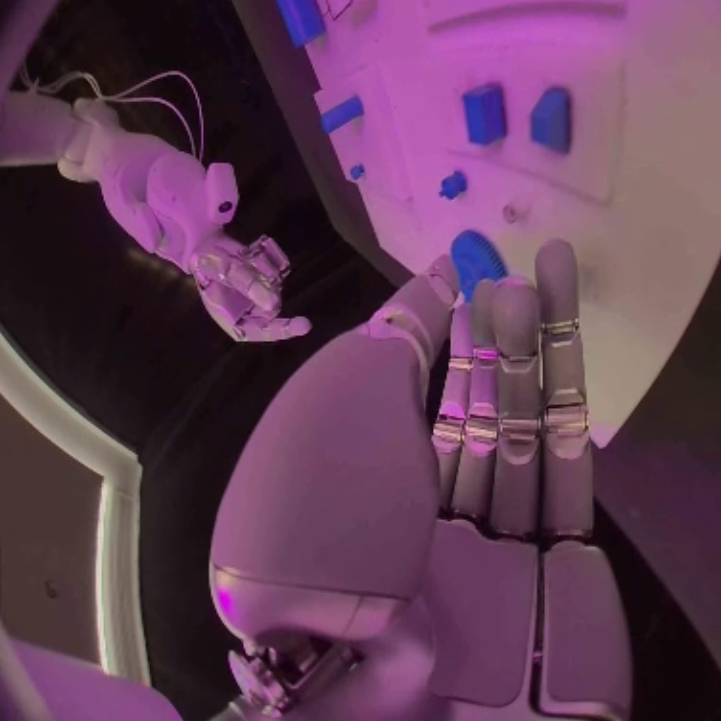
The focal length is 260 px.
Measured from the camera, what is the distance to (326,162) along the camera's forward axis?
1.468ft

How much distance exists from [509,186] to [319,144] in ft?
1.350

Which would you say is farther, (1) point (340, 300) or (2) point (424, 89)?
(1) point (340, 300)

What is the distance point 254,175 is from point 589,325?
105.4 cm

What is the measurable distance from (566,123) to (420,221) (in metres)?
0.203

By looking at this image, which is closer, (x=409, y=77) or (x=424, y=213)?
(x=409, y=77)

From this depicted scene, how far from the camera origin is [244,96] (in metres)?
0.698

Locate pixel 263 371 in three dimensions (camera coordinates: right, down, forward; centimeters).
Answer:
(-37.3, 3.1, 97.9)

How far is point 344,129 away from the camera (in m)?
0.269

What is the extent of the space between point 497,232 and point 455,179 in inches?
1.77

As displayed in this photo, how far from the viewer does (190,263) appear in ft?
0.960

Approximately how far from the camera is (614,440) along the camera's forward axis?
5.62 inches

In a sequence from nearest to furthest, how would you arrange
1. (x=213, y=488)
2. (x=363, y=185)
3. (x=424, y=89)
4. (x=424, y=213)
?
(x=424, y=89) → (x=424, y=213) → (x=363, y=185) → (x=213, y=488)

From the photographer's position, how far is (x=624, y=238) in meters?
0.077

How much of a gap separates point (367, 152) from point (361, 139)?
1.5 centimetres

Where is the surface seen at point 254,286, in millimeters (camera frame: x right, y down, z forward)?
(-112, -61, 261)

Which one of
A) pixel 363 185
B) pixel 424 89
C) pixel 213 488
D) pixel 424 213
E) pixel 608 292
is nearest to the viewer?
pixel 608 292

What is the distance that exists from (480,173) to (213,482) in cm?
108.5

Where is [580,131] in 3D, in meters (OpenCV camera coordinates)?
(0.088, -0.079, 0.067)

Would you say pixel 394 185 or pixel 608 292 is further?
pixel 394 185

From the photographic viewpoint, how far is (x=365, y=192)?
1.189ft

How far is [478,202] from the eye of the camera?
0.169m

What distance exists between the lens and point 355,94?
0.657 ft
